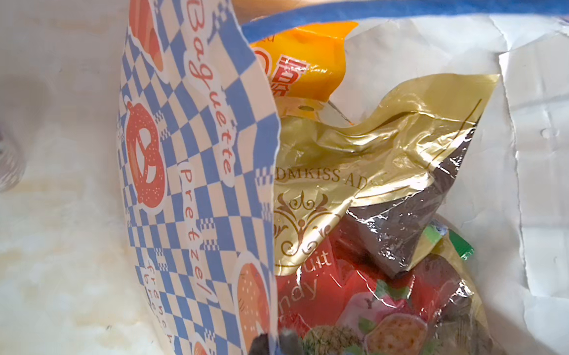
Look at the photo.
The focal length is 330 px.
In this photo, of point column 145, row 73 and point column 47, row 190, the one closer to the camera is point column 145, row 73.
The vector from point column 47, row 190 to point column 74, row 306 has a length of 9 centimeters.
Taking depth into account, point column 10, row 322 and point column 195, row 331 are 21 centimeters apart.
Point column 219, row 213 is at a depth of 10 centimeters.
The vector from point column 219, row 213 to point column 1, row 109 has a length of 28 centimeters.
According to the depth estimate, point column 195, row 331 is 13 centimeters from the camera.
